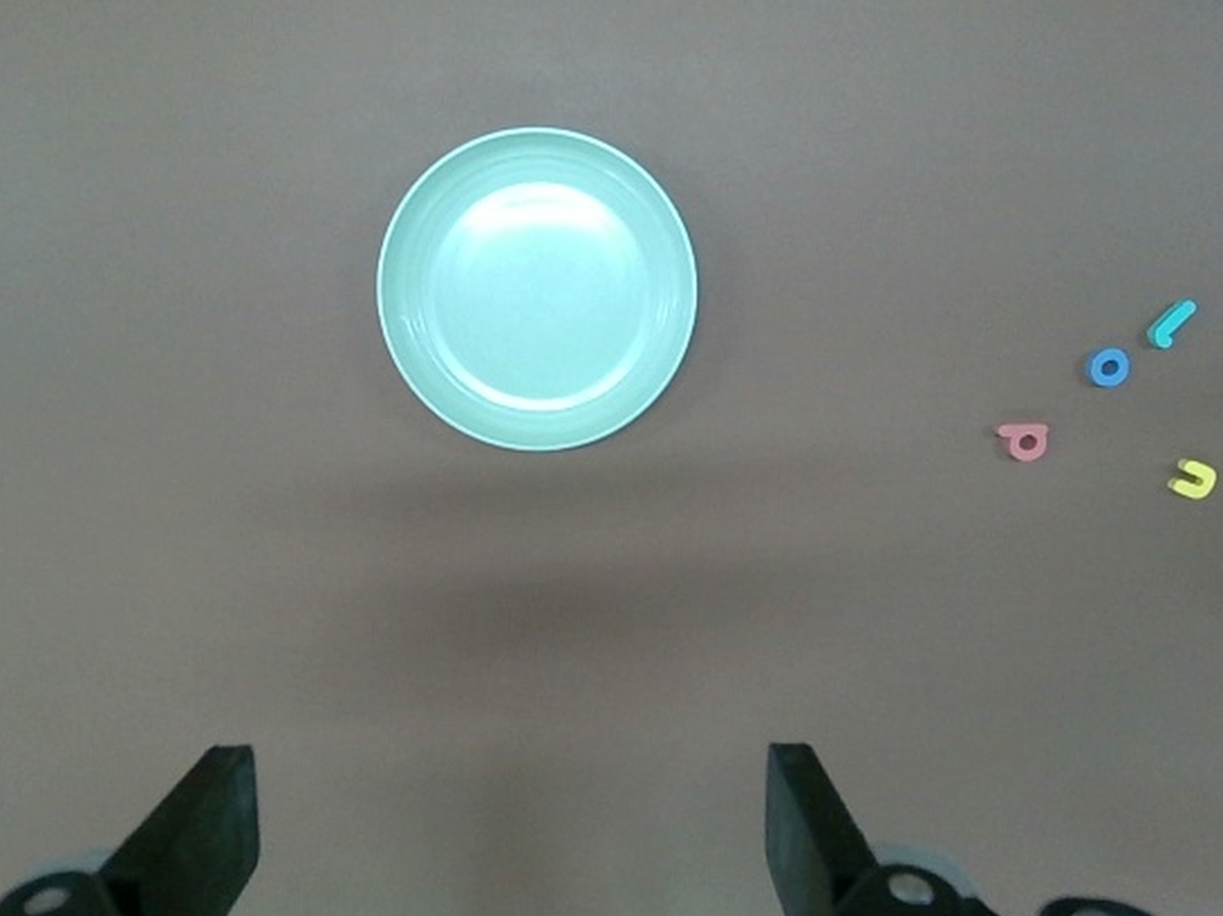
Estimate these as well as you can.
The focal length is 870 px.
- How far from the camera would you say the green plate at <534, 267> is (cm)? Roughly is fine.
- ~55 centimetres
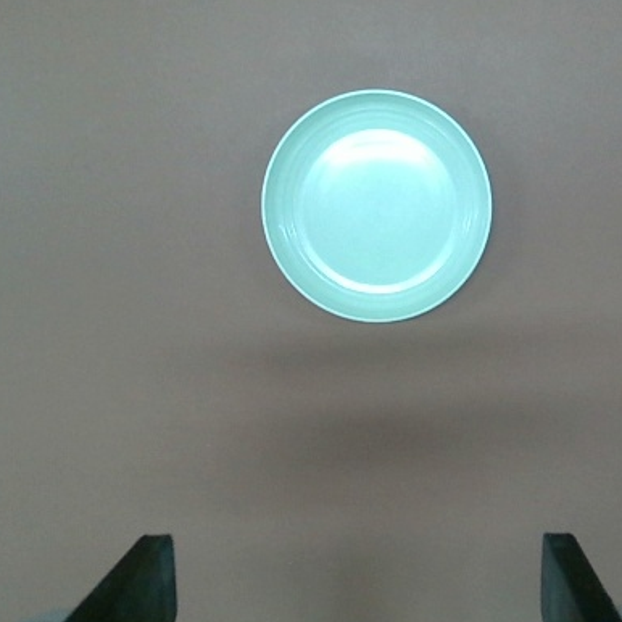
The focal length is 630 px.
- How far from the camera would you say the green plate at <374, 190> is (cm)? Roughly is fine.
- ~55 centimetres
